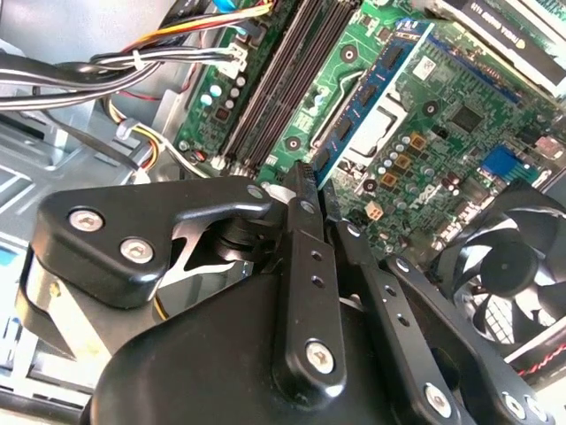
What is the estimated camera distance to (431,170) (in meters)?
0.28

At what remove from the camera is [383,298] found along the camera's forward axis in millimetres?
91

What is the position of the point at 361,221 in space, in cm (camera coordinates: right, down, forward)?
(7.0, 1.1, 31.0)

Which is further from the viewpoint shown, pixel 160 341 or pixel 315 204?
pixel 315 204

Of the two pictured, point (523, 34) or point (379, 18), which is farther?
point (379, 18)

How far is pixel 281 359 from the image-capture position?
0.07 metres

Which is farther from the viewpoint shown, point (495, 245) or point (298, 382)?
point (495, 245)

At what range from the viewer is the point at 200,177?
0.28 metres

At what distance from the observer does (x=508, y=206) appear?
23.6cm

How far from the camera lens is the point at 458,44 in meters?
0.20

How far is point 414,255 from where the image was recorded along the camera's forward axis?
310mm

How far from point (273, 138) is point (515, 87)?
158 mm

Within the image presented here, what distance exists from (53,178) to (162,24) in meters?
0.10

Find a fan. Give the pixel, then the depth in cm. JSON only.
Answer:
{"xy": [508, 266], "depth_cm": 21.4}

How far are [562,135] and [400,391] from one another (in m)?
0.26

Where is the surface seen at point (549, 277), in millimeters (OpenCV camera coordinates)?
(150, 38, 194)

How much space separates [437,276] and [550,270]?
0.08m

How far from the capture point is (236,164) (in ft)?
0.88
